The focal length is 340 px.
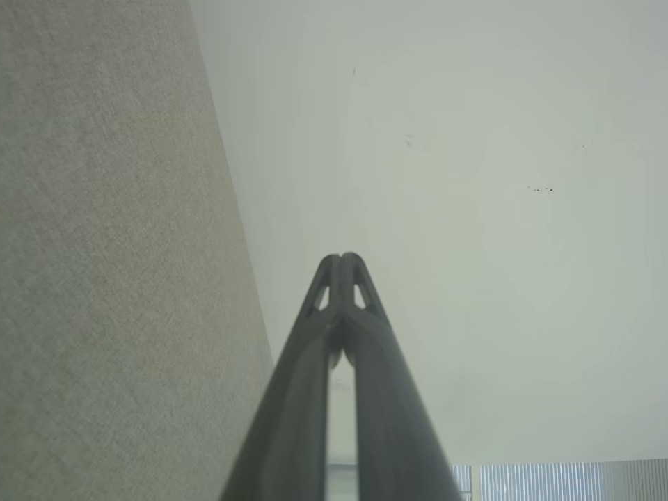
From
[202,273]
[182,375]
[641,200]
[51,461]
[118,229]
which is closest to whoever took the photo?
[51,461]

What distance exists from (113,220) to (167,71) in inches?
4.98

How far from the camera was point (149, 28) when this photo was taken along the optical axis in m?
0.231

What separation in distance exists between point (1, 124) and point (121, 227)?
0.079 m

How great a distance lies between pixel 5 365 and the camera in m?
0.144

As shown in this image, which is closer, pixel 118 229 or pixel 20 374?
pixel 20 374

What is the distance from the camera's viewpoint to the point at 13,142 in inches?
5.62

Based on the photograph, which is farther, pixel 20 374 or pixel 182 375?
pixel 182 375

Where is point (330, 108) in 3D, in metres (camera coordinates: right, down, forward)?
(-0.006, -0.214, 0.507)

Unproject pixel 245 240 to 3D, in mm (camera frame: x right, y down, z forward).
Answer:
(-108, -13, 429)

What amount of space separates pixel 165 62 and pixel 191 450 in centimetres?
30.7

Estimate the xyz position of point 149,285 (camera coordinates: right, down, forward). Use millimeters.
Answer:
(-123, 23, 235)

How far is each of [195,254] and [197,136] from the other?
0.102m

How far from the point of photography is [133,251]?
0.218 metres

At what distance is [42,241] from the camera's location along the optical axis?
15.8cm

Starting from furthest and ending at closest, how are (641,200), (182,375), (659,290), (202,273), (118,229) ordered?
(659,290) → (641,200) → (202,273) → (182,375) → (118,229)

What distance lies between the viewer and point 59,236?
16.7 centimetres

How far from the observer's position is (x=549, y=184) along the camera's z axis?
0.469m

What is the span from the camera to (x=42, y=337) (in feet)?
0.524

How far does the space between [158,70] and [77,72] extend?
78 mm

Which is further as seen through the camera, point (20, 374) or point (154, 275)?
point (154, 275)

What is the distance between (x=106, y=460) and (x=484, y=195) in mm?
500

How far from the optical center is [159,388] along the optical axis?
9.71 inches
